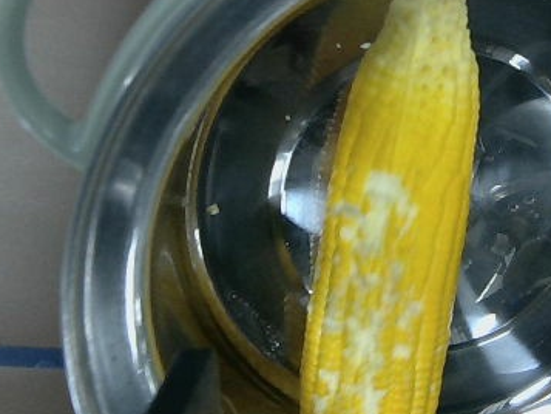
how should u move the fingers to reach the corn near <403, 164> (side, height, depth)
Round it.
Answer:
0 cm left, 3 cm up and 7 cm forward to get there.
